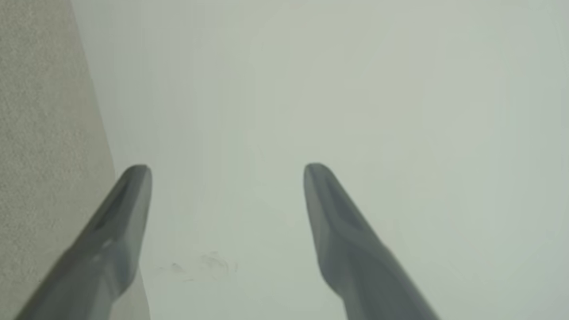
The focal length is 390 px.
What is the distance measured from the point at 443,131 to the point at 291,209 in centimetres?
34.0

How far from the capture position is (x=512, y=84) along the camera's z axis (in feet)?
2.383

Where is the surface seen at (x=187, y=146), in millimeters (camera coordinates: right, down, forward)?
(-185, -26, 719)

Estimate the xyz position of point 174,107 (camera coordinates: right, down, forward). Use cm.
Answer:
(-19.5, -9.3, 66.5)

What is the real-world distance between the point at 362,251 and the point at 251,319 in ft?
3.717

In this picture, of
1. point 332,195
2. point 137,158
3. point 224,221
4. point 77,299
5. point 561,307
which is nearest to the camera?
point 77,299

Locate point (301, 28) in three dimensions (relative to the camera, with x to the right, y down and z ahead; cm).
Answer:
(2.4, -20.7, 60.8)

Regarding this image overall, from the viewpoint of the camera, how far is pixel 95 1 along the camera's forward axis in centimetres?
53.7

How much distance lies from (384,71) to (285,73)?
170 millimetres

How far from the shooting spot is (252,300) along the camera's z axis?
1.059 meters

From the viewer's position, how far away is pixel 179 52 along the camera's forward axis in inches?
23.75

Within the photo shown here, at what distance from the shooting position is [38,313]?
60 mm

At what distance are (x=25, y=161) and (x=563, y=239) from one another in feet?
3.849

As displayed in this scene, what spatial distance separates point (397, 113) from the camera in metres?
0.735

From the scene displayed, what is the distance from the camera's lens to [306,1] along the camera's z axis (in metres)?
0.584

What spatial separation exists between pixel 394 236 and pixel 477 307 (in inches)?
14.07

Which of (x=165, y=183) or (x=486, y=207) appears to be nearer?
(x=165, y=183)

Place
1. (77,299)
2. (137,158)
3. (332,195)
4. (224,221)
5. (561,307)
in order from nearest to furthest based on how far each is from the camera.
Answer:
(77,299), (332,195), (137,158), (224,221), (561,307)

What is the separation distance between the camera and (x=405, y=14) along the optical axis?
621mm

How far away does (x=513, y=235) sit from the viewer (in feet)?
3.259

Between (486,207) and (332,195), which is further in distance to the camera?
(486,207)

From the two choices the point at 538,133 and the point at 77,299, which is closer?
the point at 77,299

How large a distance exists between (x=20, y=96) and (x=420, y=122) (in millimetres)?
672
